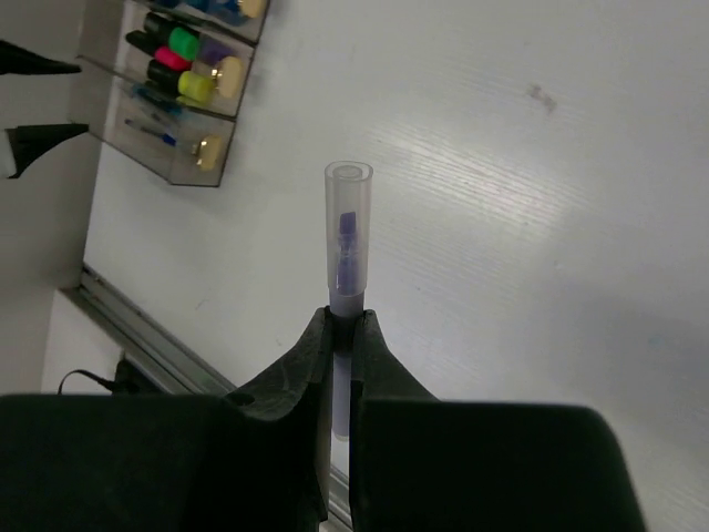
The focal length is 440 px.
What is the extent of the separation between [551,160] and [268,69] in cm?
29.5

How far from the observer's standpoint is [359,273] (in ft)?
0.421

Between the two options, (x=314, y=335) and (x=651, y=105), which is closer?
(x=314, y=335)

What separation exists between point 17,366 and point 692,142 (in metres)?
0.912

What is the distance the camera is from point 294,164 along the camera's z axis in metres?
0.438

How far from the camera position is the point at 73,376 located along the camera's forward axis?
0.686 metres

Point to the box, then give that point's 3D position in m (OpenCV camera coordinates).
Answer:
(134,123), at (-0.302, -0.183, 0.566)

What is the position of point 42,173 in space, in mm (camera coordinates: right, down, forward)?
(-453, -126, 605)

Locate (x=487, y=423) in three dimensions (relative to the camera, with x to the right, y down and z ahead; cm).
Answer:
(0.9, 1.2, 3.2)

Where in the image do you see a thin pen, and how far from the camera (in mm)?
(346, 237), 119 mm

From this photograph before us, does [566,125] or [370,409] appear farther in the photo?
[566,125]

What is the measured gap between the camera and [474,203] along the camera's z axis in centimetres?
34.9

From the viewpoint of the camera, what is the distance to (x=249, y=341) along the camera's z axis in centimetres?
49.0

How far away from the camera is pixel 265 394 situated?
0.255 ft

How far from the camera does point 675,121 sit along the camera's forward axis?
27.8 cm

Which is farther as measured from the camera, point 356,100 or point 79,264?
point 79,264

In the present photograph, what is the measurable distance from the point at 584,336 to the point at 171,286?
47.3 centimetres

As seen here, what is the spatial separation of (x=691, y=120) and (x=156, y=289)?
0.580 meters

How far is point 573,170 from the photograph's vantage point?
31.0 cm
